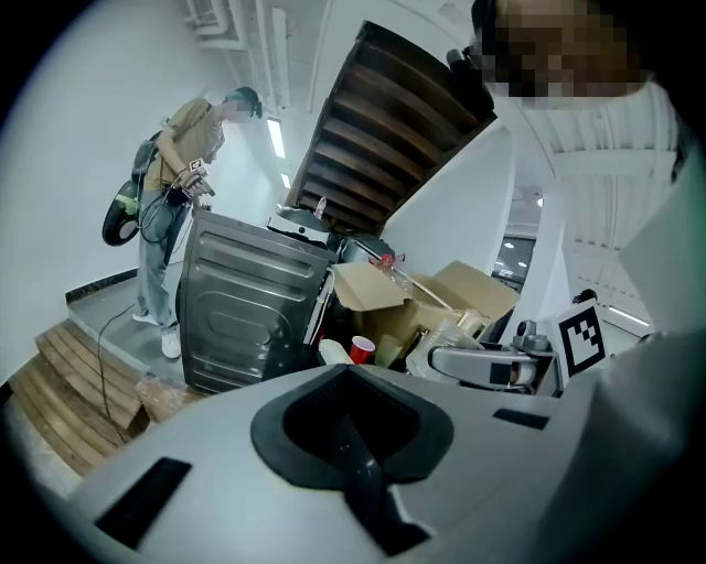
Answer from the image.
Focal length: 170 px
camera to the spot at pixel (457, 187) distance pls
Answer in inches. 53.4 in
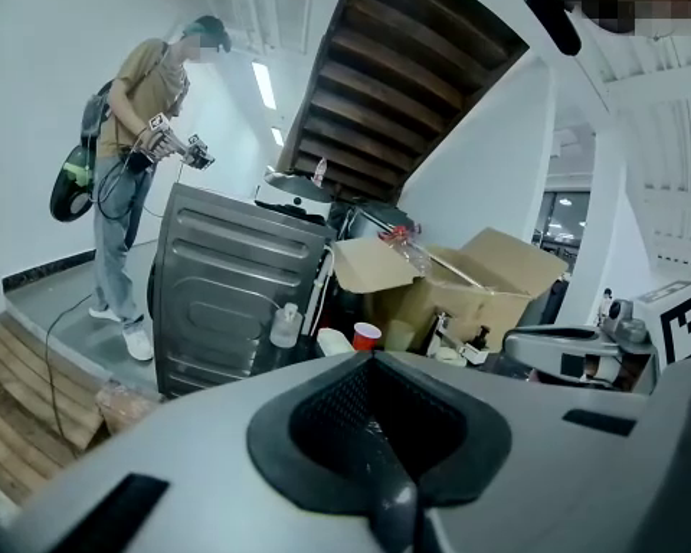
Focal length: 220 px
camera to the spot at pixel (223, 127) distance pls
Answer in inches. 106.5 in
